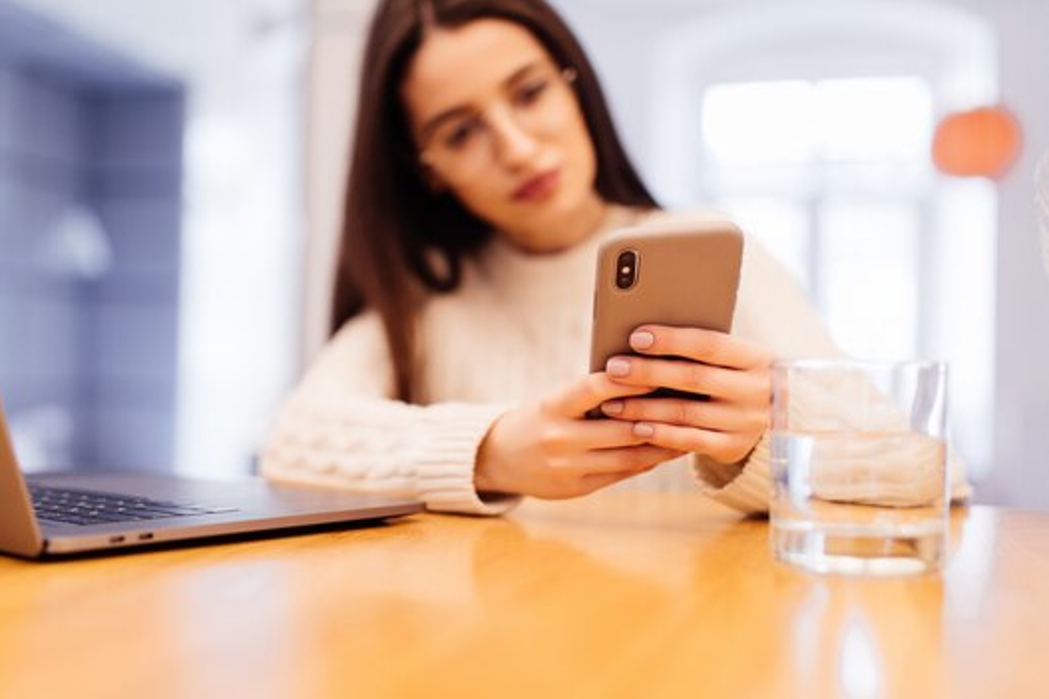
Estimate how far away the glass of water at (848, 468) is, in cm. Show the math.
Opposite edges: (859, 360), (859, 575)
Physical size ≈ 10.5 cm
Size in pixels = 575 - 360 = 215 px
Focal length ≈ 1130 px
Distance = focal length * physical size / size in pixels = 1130 * 10.5 / 215 = 55.2 cm
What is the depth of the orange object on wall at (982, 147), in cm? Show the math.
Opposite edges: (931, 143), (1022, 143)
Physical size ≈ 30.8 cm
Size in pixels = 1022 - 931 = 91 px
Distance = focal length * physical size / size in pixels = 1130 * 30.8 / 91 = 382.5 cm
